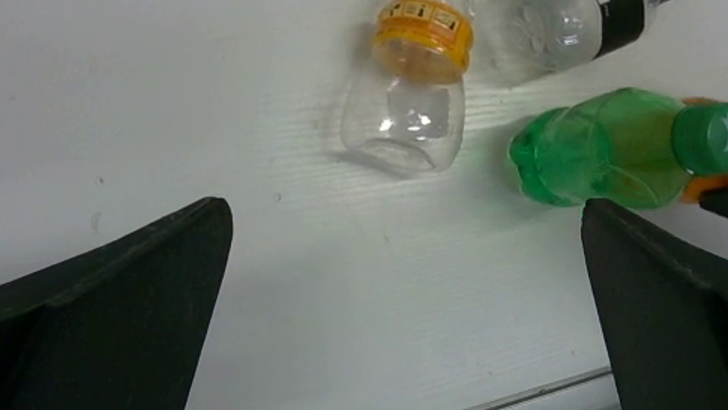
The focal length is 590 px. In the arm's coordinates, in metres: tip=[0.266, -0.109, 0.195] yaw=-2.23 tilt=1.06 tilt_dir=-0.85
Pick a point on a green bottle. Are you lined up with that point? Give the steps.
Green bottle: at (611, 146)
Spot straight below the gripper: (313, 222)
Error right in the picture: about 0.130 m
Error up in the picture: about 0.035 m
Picture right, in the arm's axes = (cos(yaw), sin(yaw)) = (cos(-2.23), sin(-2.23)) = (-0.612, -0.790)
Picture up, in the arm's axes = (-sin(yaw), cos(yaw)) = (0.790, -0.612)
Move = error right * picture right + error up * picture up = 0.130 * (-0.612, -0.790) + 0.035 * (0.790, -0.612) = (-0.052, -0.124) m
Goal = tip + move = (0.266, -0.109) + (-0.052, -0.124) = (0.214, -0.233) m
Distance to move = sqrt((-0.052)^2 + (-0.124)^2) = 0.134 m
Lined up (within 0.02 m)? 0.134 >= 0.02, so no
